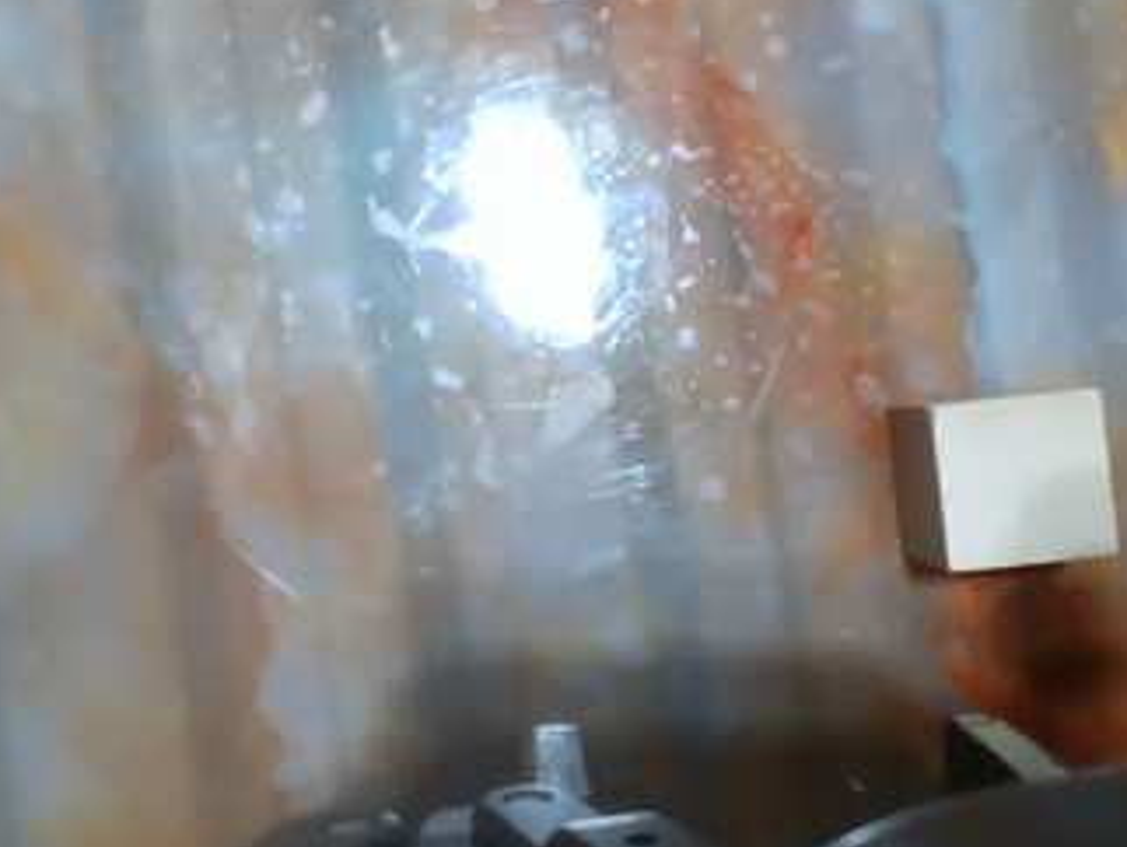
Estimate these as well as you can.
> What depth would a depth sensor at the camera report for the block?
11.9 inches
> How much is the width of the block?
1.5 inches
